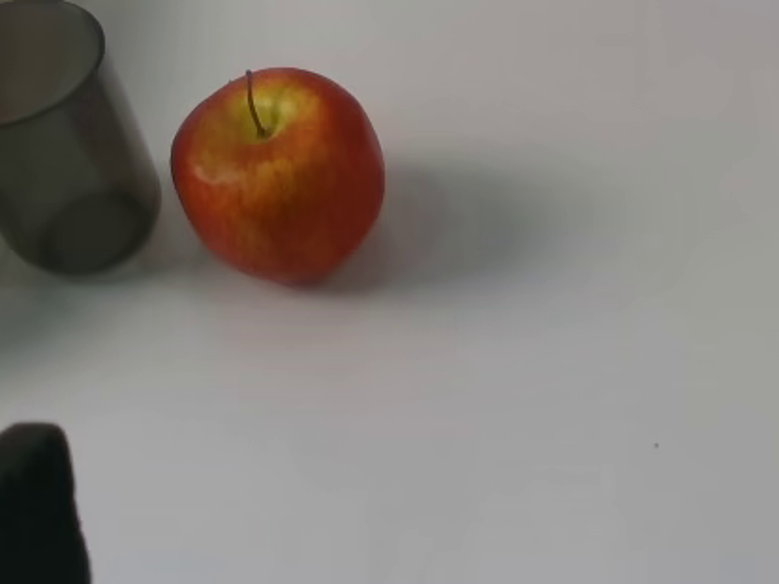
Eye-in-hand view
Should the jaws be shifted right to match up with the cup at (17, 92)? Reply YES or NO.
NO.
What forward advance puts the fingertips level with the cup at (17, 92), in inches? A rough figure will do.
Something like 12 in.
